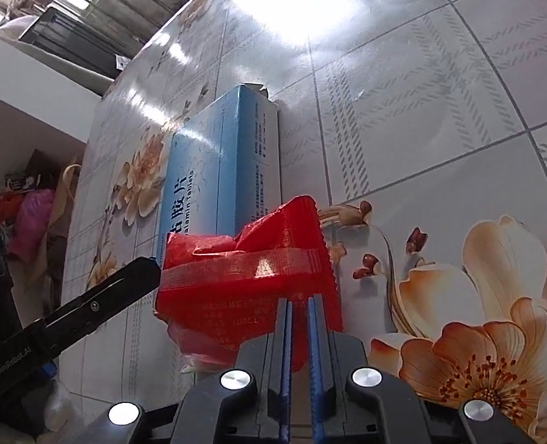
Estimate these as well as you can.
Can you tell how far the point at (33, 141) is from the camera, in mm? ~1158 mm
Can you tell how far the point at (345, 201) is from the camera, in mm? ~173 mm
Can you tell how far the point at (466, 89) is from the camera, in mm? ~145 mm
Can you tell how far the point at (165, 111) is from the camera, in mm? ~369 mm
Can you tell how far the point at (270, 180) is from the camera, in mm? ~198 mm
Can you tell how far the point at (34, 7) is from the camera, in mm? ~1650 mm
